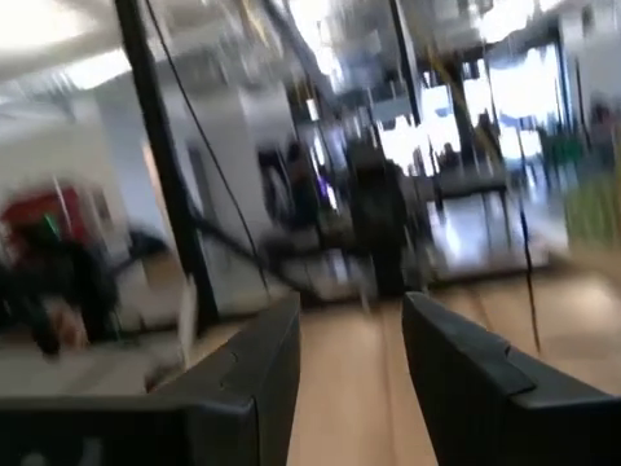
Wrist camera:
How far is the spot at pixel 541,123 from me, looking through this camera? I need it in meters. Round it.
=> 3.8 metres
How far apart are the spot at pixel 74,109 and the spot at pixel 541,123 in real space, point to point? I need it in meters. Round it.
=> 4.3 metres
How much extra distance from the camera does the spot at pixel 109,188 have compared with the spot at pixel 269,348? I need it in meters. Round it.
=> 3.9 metres
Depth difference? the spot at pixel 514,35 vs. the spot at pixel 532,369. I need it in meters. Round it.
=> 3.7 metres
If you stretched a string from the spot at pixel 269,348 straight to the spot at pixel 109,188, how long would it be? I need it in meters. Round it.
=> 4.4 metres
